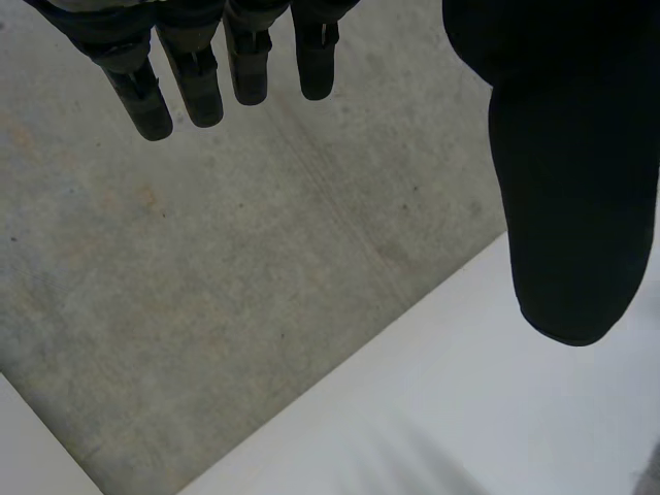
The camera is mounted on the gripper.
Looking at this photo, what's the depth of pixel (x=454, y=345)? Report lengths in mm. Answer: The depth is 530 mm.
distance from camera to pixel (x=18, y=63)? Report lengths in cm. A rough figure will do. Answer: The camera is 62 cm from pixel (x=18, y=63).
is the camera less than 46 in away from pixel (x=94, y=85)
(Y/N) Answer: Y
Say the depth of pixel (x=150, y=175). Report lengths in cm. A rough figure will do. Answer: Pixel (x=150, y=175) sits about 65 cm away.
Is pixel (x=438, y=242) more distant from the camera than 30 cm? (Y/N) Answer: Y
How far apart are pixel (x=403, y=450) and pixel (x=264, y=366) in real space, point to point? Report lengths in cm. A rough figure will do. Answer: Around 32 cm.
